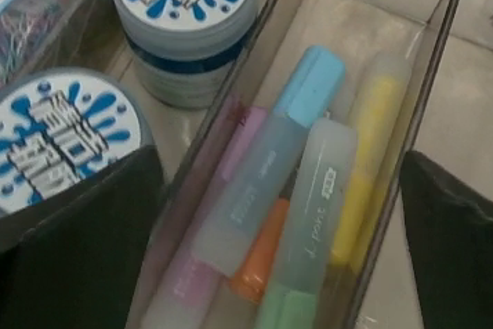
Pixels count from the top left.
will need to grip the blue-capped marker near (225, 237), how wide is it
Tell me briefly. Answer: The breadth of the blue-capped marker near (225, 237) is about 21 mm.
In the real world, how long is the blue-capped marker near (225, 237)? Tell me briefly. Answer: The estimate for the length of the blue-capped marker near (225, 237) is 115 mm.
